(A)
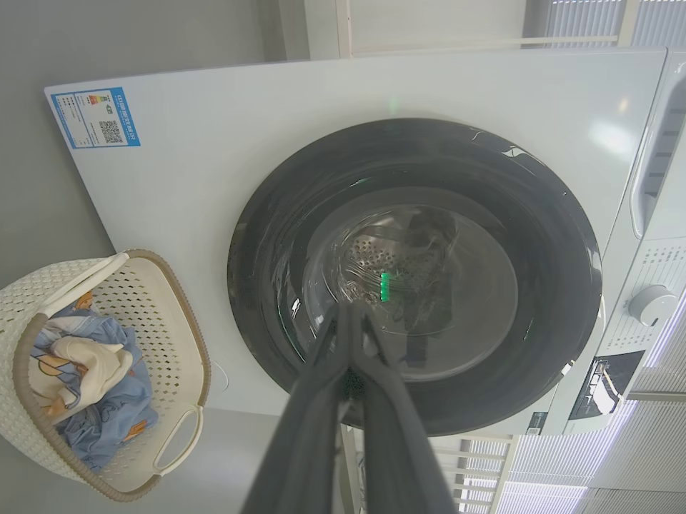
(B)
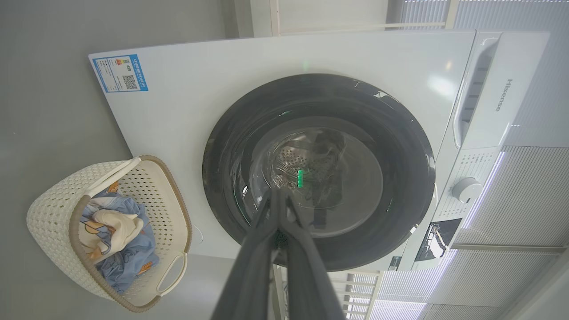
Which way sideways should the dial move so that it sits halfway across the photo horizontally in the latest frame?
left
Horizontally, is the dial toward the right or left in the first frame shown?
right
